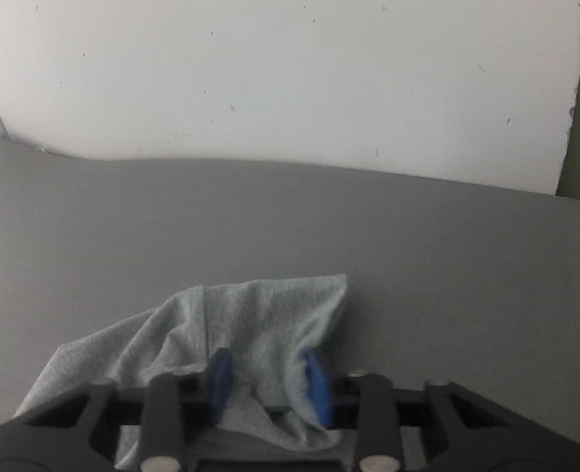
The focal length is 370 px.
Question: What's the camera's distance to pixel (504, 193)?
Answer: The distance between the lens and pixel (504, 193) is 0.267 m.

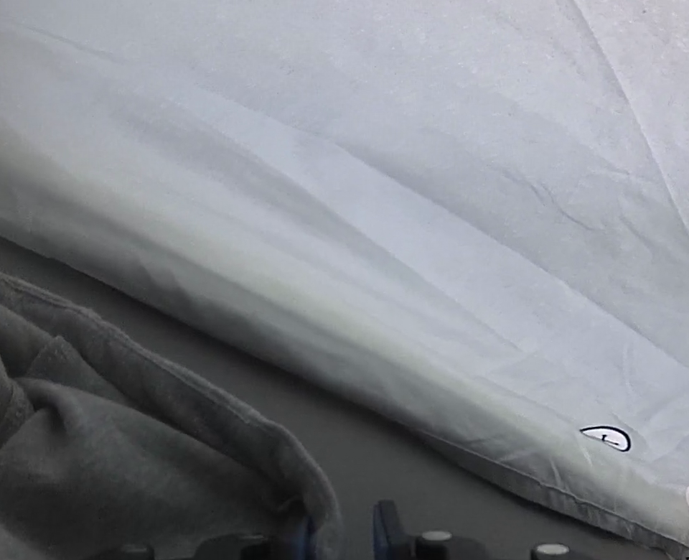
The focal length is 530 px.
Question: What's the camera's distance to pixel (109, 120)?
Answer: The distance between the lens and pixel (109, 120) is 0.185 m.

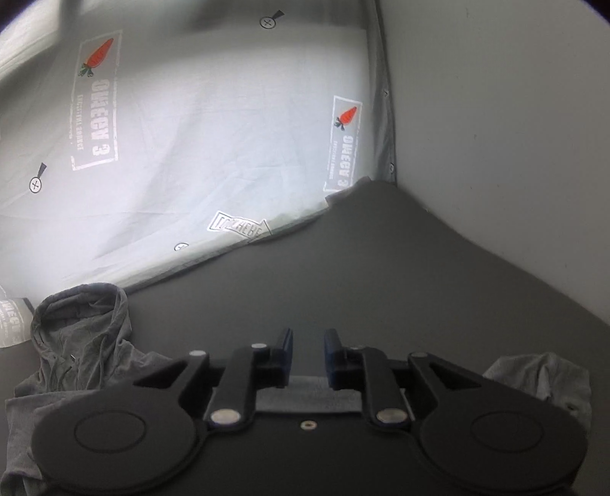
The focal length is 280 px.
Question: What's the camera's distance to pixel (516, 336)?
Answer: The distance between the lens and pixel (516, 336) is 0.293 m.

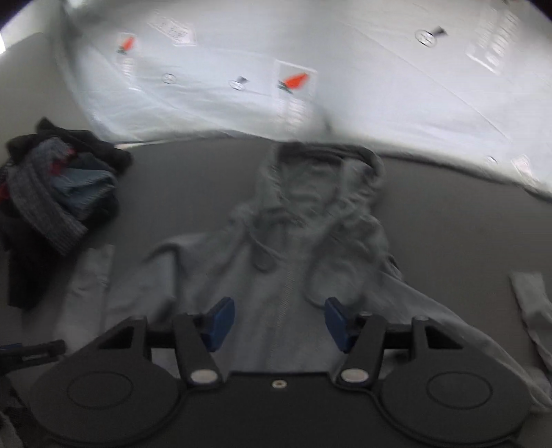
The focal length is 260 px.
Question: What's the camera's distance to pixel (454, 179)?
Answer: The distance between the lens and pixel (454, 179) is 0.458 m.

